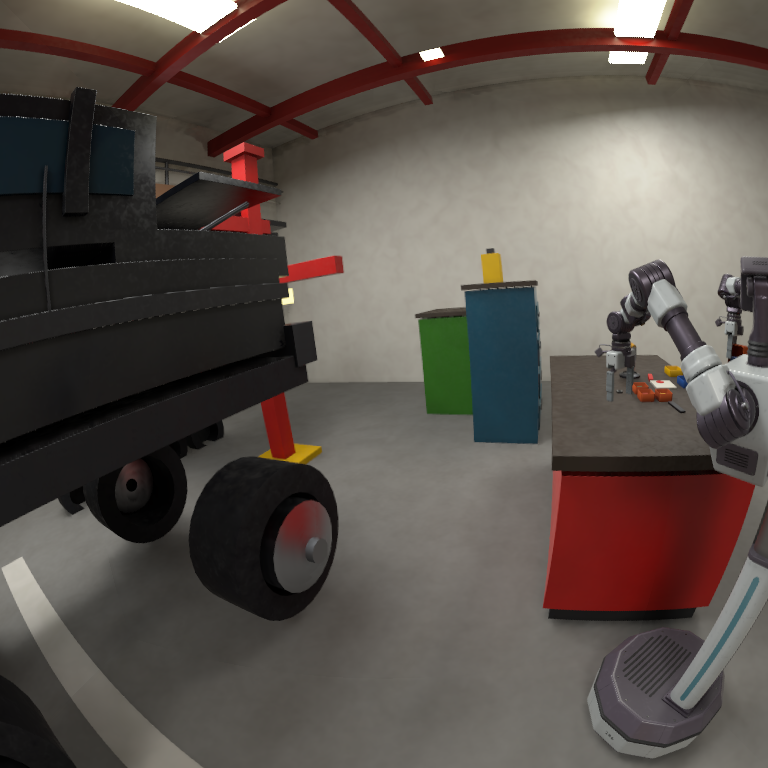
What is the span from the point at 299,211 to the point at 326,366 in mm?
3096

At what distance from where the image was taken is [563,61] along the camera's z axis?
362.2 centimetres

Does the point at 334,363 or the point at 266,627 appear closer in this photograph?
the point at 266,627

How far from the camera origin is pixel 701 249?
13.056ft

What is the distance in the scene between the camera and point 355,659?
4.558 feet

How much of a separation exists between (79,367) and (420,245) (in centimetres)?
564.9

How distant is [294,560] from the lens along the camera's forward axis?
1410 millimetres

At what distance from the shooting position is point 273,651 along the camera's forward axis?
1438 millimetres

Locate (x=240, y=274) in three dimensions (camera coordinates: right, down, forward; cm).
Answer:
(-65.2, -49.7, 156.9)

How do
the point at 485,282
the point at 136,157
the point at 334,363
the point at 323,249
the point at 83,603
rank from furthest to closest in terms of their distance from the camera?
the point at 334,363 → the point at 323,249 → the point at 485,282 → the point at 83,603 → the point at 136,157

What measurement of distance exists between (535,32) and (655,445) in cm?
471.0

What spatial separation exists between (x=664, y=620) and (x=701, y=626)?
0.691 ft

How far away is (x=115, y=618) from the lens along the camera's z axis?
1.516m

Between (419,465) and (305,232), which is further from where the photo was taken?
(305,232)

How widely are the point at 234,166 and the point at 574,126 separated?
4924 millimetres

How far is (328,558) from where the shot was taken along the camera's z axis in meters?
1.791

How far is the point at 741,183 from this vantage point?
3308mm

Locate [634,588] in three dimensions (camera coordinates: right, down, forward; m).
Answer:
(1.082, 0.883, 1.197)

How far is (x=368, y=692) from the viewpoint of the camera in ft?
3.941

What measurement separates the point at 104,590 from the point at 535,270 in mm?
6262

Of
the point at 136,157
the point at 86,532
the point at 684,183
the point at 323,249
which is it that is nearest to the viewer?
the point at 136,157

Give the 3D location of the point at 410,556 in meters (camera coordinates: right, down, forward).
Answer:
(0.162, 1.051, 2.119)

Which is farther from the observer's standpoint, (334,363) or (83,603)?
(334,363)
